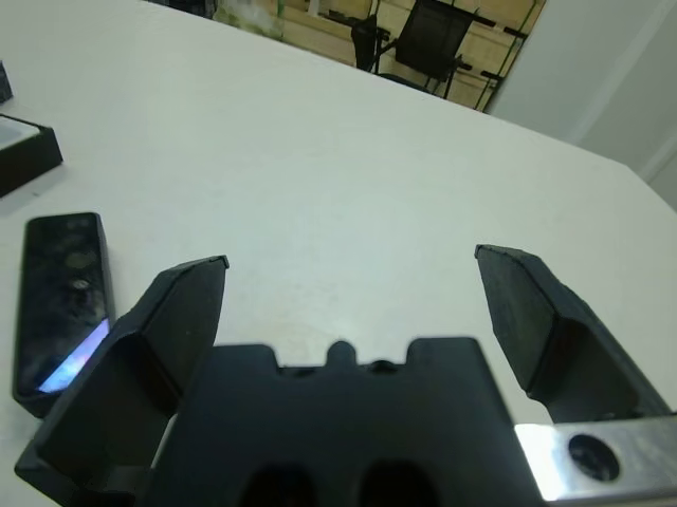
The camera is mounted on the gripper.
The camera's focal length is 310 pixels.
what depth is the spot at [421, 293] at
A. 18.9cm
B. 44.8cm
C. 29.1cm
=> A. 18.9cm
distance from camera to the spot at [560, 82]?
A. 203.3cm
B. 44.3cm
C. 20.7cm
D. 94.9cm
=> A. 203.3cm
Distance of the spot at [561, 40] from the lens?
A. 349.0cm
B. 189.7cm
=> B. 189.7cm
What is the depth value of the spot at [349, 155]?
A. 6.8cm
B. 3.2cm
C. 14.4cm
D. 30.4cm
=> D. 30.4cm
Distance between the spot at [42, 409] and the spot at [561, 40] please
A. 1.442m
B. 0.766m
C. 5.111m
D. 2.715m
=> D. 2.715m
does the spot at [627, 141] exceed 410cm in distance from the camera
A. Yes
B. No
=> B. No
